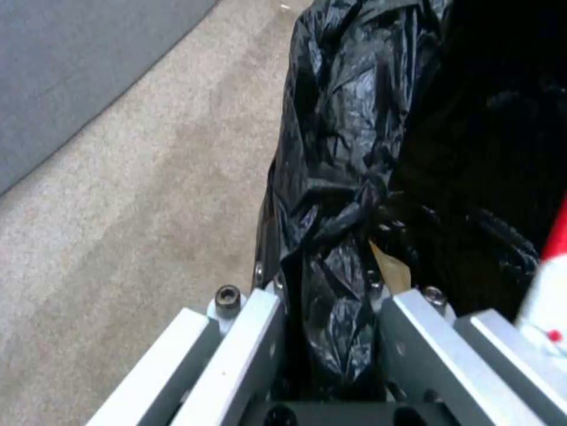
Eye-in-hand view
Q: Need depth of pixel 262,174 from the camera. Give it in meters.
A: 0.488 m
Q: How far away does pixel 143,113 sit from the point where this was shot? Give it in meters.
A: 0.505 m
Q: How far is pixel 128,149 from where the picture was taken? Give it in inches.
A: 18.4 in
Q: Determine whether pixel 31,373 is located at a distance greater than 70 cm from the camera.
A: No
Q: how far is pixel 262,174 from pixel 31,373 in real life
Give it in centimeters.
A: 35.2 cm
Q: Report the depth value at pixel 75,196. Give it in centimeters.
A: 42.0 cm
